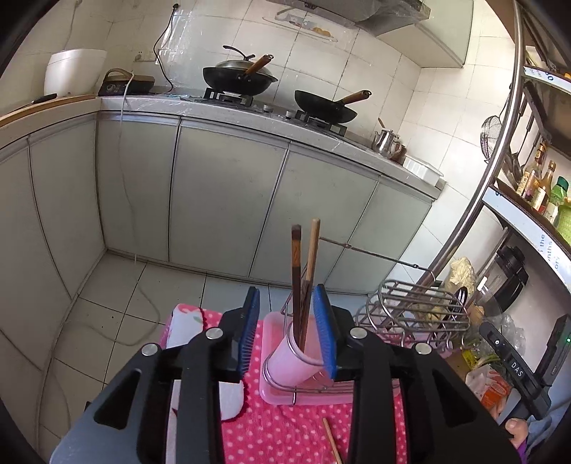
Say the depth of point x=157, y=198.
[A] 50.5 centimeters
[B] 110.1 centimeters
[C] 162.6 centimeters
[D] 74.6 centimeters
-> D
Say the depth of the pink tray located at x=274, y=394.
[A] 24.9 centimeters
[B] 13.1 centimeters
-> A
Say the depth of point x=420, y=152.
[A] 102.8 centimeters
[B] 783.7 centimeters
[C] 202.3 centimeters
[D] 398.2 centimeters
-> A
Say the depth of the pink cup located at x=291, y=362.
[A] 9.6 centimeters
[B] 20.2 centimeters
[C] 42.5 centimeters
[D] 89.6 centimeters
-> B
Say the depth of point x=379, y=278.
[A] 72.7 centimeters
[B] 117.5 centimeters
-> B
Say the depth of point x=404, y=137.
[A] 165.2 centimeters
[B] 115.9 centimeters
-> B
